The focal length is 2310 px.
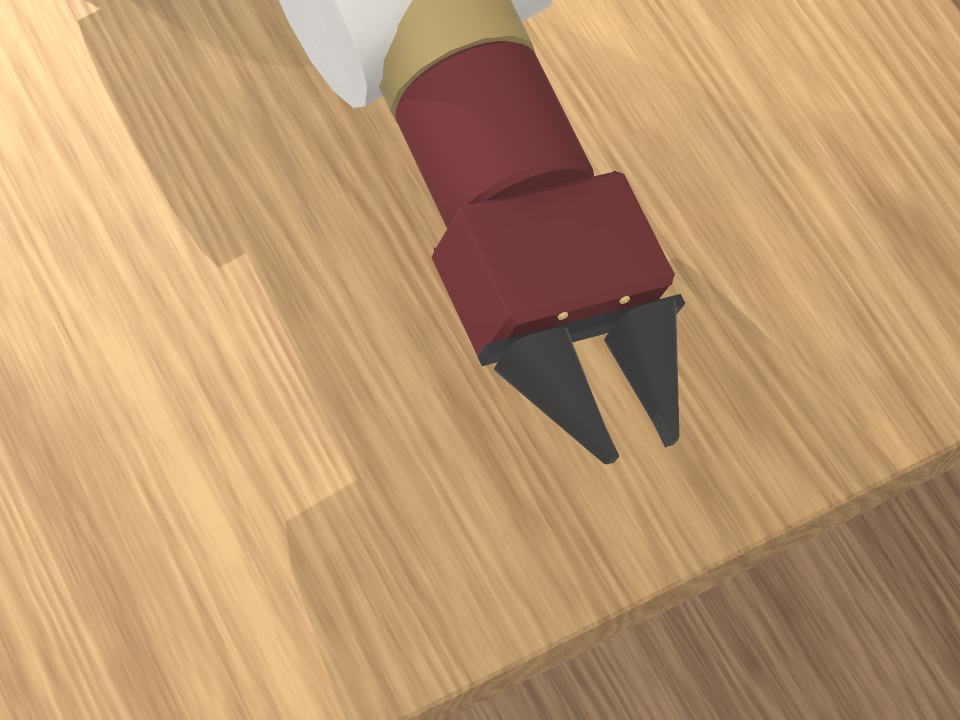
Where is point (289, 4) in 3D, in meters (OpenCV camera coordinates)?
(-0.096, -0.178, 1.158)

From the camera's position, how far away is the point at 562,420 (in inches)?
41.32

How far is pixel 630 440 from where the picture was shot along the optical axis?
1.193m

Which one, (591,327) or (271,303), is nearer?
(591,327)

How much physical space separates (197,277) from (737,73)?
0.325 m

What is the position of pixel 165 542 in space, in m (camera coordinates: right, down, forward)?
(-0.160, 0.093, 1.173)

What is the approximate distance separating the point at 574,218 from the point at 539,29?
0.275 metres

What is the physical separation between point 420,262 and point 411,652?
0.225 m

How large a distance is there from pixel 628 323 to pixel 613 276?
0.075 feet

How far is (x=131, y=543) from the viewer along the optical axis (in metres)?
1.173

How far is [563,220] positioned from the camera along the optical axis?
3.520ft

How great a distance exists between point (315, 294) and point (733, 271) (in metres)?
0.225

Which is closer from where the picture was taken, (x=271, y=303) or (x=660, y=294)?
(x=660, y=294)

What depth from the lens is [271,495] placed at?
118.4 cm

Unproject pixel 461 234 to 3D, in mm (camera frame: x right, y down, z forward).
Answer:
(-9, -58, 1060)

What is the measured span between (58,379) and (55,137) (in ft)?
0.509

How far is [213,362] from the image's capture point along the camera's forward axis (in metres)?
1.222

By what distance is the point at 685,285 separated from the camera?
48.70 inches

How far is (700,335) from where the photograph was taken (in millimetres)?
1222

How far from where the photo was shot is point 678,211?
126.0 cm
